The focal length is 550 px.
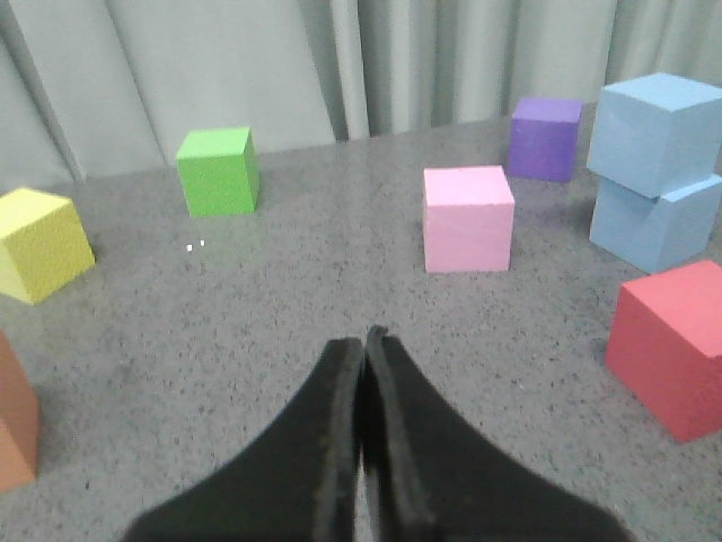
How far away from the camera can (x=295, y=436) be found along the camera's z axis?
7.8 cm

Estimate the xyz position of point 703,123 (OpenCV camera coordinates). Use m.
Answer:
(0.224, -0.080, 0.365)

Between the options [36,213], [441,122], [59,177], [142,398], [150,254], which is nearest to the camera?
[142,398]

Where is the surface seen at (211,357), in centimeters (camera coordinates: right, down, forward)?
(-9.9, 7.3, 36.6)

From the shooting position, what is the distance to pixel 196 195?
516 millimetres

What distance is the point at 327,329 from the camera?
381 millimetres

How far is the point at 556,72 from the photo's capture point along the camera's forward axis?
0.699 metres

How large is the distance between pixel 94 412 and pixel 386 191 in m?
0.323

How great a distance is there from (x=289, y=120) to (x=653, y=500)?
50.8 cm

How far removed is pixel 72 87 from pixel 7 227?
0.685ft

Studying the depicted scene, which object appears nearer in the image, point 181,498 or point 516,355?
point 181,498

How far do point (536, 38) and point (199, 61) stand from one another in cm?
40.1

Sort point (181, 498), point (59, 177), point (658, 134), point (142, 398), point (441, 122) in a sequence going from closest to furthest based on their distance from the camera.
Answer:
point (181, 498) → point (142, 398) → point (658, 134) → point (59, 177) → point (441, 122)

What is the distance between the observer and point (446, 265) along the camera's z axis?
425mm

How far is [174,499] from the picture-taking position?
2.44 inches

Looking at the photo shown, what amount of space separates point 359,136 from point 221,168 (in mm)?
219

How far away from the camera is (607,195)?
0.421 meters

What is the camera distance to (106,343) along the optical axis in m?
0.385

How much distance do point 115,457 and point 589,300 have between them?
0.315 metres

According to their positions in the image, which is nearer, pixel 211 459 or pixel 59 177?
pixel 211 459

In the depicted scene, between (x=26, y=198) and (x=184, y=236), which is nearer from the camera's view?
(x=26, y=198)

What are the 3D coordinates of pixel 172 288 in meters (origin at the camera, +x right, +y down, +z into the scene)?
(-0.148, 0.033, 0.434)

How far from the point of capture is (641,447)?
288 mm
